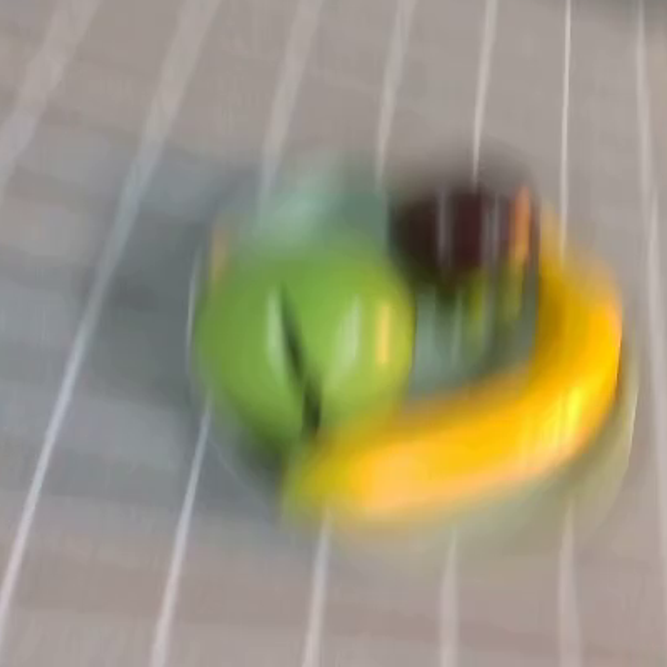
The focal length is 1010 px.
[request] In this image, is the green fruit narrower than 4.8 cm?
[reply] no
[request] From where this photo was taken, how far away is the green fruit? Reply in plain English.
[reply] The z-distance from the camera to the green fruit is 34 cm.
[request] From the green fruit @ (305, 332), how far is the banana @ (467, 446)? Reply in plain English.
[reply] distance from the green fruit @ (305, 332) to the banana @ (467, 446) is roughly 7 cm
